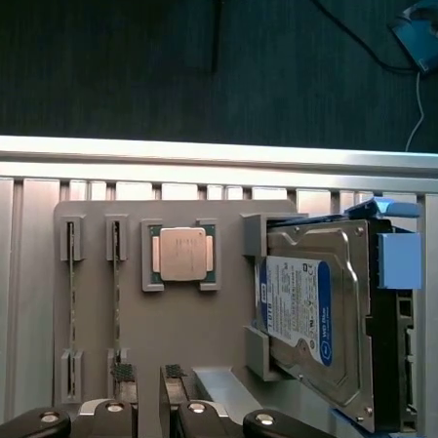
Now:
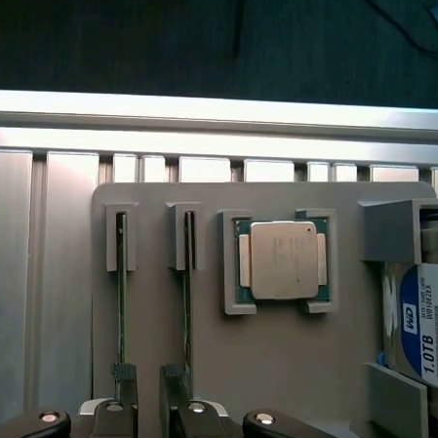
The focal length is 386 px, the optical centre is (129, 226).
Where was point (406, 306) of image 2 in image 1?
[262, 285]
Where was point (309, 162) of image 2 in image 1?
[208, 185]
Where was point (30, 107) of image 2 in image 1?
[12, 147]
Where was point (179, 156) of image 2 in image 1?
[116, 182]
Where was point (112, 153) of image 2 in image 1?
[69, 180]
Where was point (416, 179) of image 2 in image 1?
[284, 198]
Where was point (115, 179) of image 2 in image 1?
[70, 198]
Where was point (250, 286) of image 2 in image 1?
[159, 271]
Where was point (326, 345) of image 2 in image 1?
[216, 313]
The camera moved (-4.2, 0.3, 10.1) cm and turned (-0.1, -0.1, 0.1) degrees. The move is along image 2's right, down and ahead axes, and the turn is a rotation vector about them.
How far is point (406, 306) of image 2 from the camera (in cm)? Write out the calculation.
Match in image 1: (262, 285)
Lens distortion: small
Corrected for the turn = (262, 285) rotated by (0.1, 0.1, -0.1) degrees = (263, 284)
Disparity in x = 263 - 406 = -143 px
Pixels from centre = 263 - 129 = 134 px
Depth = (focal length * move right - pixels from centre * move ahead) / disparity = (386 * (-4.2) - 134 * 10.1) / (-143) = (-1621.2 - 1353.4) / (-143) = -2974.6 / (-143) = 20.8 cm
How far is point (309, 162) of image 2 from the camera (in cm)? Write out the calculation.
Match in image 1: (208, 185)
Lens distortion: small
Corrected for the turn = (208, 185) rotated by (0.1, 0.1, -0.1) degrees = (209, 184)
Disparity in x = 209 - 309 = -100 px
Pixels from centre = 209 - 129 = 80 px
Depth = (focal length * move right - pixels from centre * move ahead) / disparity = (386 * (-4.2) - 80 * 10.1) / (-100) = (-1621.2 - 808) / (-100) = -2429.2 / (-100) = 24.3 cm
